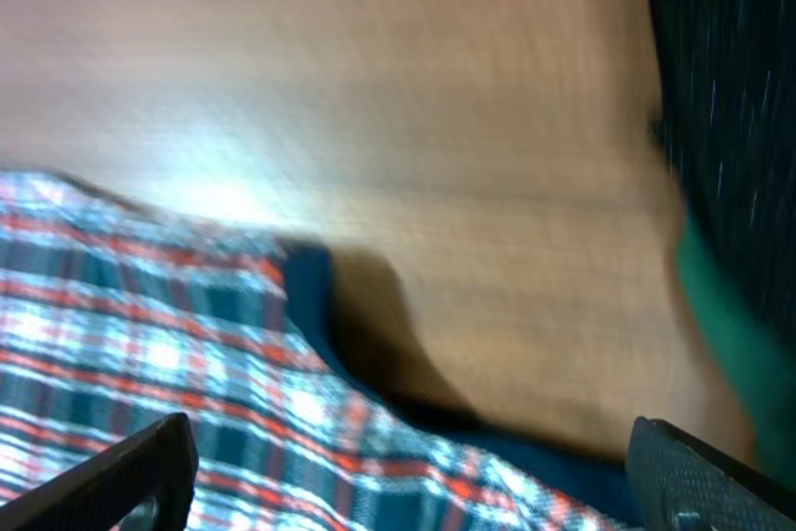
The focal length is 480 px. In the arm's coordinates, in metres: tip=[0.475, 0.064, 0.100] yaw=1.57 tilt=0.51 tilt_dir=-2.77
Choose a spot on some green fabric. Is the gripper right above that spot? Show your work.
Green fabric: pixel (773, 382)
Where the gripper would land: (474, 358)
Gap right in the picture ≈ 0.107 m
Gap up in the picture ≈ -0.002 m
Picture right, in the arm's axes = (cos(yaw), sin(yaw)) = (cos(1.57), sin(1.57)) = (0.001, 1.000)
Picture up, in the arm's axes = (-sin(yaw), cos(yaw)) = (-1.000, 0.001)
Move = gap right × picture right + gap up × picture up = 0.107 × (0.001, 1.000) + (-0.002) × (-1.000, 0.001) = (0.002, 0.107) m
Target = tip + move = (0.475, 0.064) + (0.002, 0.107) = (0.477, 0.171) m
Distance to move = √(0.002² + 0.107²) = 0.107 m
Lined up (within 0.02 m)? 0.107 ≥ 0.02, so no
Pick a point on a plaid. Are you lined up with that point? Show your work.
Plaid: pixel (124, 329)
Where the gripper would land: (474, 358)
Gap right in the picture ≈ -0.175 m
Gap up in the picture ≈ 0.007 m
Picture right, in the arm's axes = (cos(yaw), sin(yaw)) = (cos(1.57), sin(1.57)) = (0.001, 1.000)
Picture up, in the arm's axes = (-sin(yaw), cos(yaw)) = (-1.000, 0.001)
Move = gap right × picture right + gap up × picture up = -0.175 × (0.001, 1.000) + 0.007 × (-1.000, 0.001) = (-0.007, -0.175) m
Target = tip + move = (0.475, 0.064) + (-0.007, -0.175) = (0.468, -0.111) m
Distance to move = √((-0.007)² + (-0.175)²) = 0.175 m
Lined up (within 0.02 m)? 0.175 ≥ 0.02, so no
